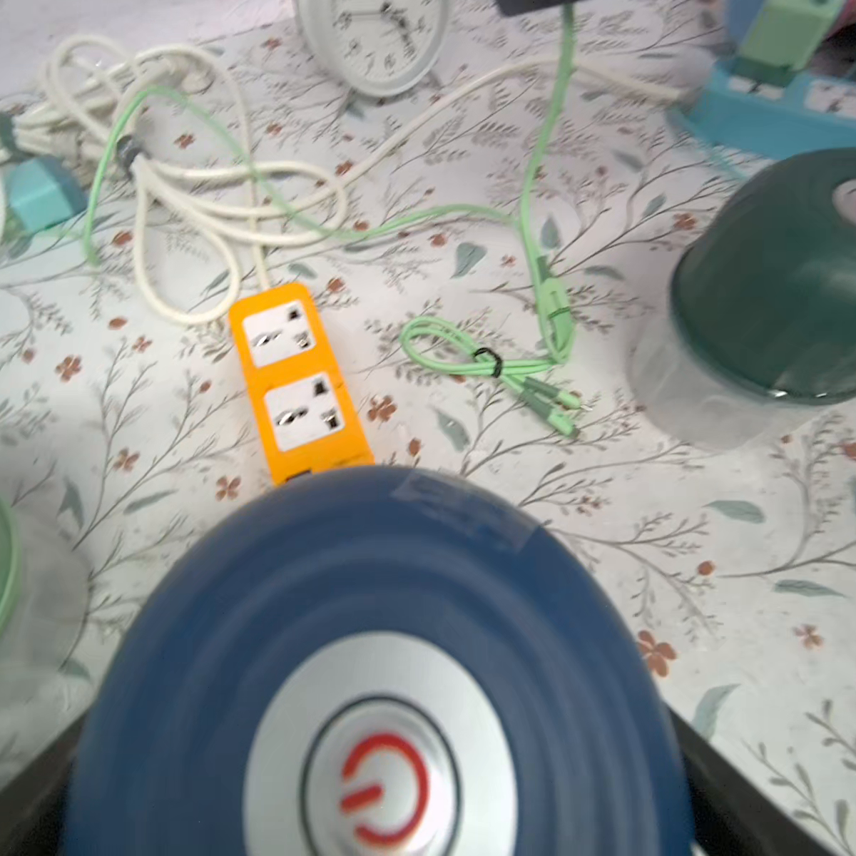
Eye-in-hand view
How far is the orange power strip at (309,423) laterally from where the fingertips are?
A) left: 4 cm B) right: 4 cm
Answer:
A)
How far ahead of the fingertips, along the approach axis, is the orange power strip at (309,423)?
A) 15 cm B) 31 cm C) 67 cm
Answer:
A)
